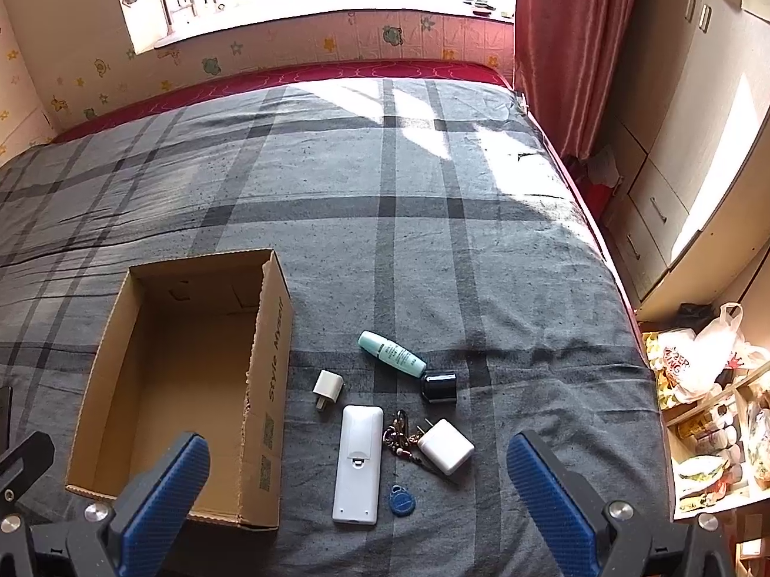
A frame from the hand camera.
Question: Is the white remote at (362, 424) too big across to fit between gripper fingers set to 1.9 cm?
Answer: Yes

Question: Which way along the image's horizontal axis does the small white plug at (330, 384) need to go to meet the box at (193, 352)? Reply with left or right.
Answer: Left

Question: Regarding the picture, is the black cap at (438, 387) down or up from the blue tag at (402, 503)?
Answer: Up

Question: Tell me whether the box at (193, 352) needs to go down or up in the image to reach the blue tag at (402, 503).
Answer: Down

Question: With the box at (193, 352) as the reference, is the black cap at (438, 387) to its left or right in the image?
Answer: Right

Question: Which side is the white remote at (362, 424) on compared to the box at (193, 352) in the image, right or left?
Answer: Right

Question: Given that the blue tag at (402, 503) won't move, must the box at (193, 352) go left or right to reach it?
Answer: Right

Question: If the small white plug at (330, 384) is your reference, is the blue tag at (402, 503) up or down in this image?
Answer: Down

